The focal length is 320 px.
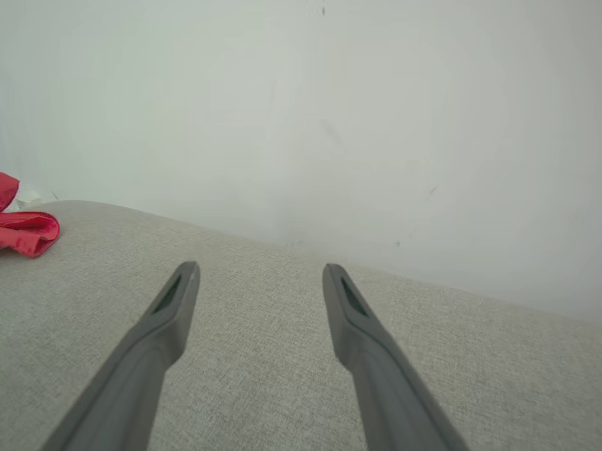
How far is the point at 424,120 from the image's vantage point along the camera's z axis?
0.456 metres

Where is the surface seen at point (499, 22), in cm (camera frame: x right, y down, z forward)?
(22.4, -22.9, 38.9)

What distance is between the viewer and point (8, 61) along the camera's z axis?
75.0cm

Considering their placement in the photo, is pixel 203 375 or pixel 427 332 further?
pixel 427 332

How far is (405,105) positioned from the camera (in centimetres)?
45.8

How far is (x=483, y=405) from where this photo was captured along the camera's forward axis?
0.168m

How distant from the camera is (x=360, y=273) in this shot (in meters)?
0.296

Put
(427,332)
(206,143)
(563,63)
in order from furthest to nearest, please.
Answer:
(206,143)
(563,63)
(427,332)

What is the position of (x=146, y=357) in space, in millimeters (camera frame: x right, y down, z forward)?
(-36, 31, 67)

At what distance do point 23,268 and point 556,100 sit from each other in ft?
1.967

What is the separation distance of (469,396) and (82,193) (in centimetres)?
101.3

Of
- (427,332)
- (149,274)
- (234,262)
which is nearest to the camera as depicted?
(427,332)

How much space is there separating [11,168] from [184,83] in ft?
2.830

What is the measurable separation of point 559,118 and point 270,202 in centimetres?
42.3

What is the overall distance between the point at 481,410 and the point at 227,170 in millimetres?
551

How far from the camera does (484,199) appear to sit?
46.7 cm

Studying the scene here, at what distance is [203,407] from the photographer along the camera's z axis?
0.152 meters

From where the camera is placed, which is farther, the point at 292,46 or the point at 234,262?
the point at 292,46

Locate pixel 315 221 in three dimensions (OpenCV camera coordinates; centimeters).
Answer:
(2.5, -0.6, 58.6)

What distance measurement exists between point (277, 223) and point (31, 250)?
412 mm

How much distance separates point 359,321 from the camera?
3.30 inches

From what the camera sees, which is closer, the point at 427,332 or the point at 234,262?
the point at 427,332

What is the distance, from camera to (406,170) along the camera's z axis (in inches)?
19.37
